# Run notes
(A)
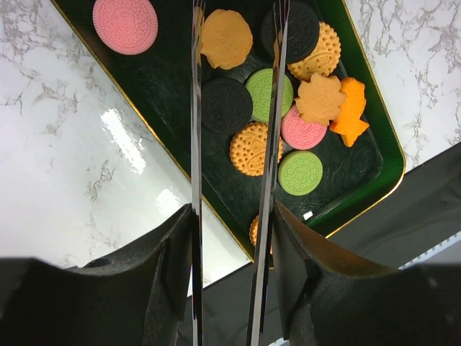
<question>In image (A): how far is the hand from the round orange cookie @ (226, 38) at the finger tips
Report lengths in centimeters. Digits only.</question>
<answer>13.5</answer>
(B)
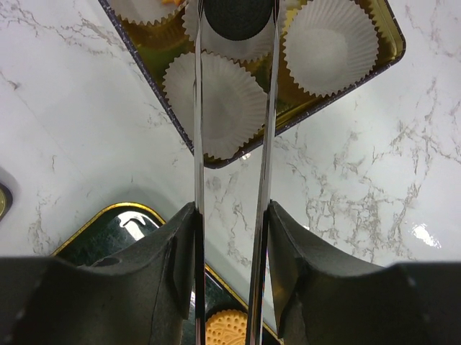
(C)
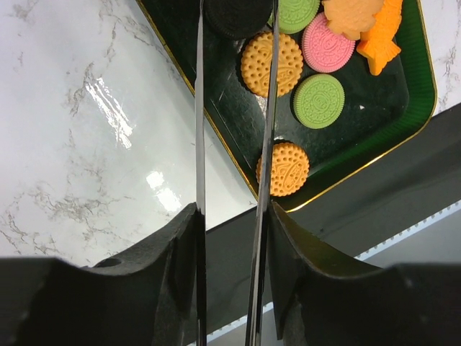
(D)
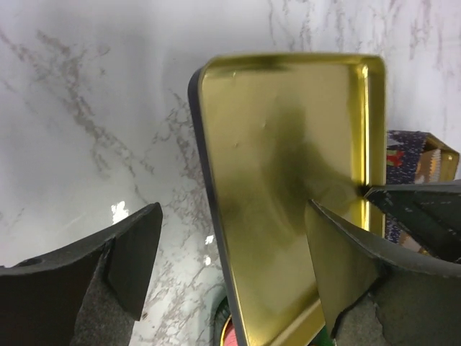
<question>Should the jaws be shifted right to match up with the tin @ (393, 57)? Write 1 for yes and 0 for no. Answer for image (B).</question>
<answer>1</answer>
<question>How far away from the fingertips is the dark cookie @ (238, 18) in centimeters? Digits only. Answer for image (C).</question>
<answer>12.9</answer>
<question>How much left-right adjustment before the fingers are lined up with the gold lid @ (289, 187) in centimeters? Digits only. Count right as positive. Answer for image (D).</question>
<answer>3.7</answer>
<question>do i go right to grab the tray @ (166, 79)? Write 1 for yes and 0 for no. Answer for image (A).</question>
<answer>0</answer>
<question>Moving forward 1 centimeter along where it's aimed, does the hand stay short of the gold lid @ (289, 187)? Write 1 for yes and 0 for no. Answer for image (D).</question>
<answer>1</answer>
